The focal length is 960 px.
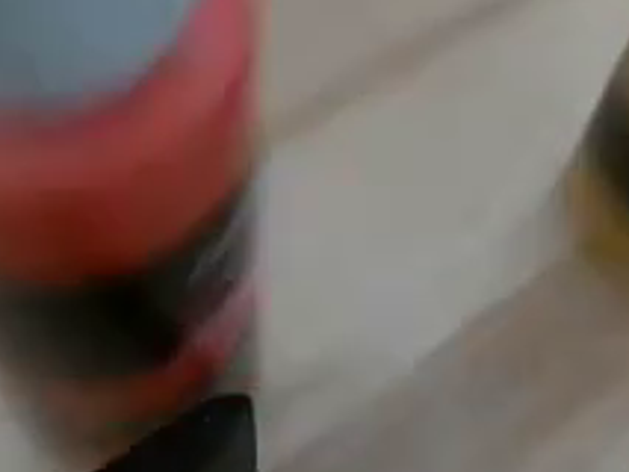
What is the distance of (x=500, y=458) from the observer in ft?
0.454

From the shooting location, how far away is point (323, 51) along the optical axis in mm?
171

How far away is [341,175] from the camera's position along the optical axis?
0.524ft

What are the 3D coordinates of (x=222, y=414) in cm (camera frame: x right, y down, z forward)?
(-0.9, 1.9, 10.0)

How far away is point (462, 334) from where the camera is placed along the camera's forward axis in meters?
0.147

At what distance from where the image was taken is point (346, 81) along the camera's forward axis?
0.168 meters

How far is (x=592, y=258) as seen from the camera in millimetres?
152

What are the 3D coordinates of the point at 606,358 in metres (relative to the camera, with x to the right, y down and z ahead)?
(0.045, 0.019, 0.145)

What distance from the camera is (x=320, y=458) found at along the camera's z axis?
0.456 feet

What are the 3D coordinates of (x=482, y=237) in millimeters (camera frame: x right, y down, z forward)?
(27, 0, 154)

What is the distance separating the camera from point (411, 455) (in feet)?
0.456

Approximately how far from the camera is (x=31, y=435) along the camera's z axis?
0.463ft
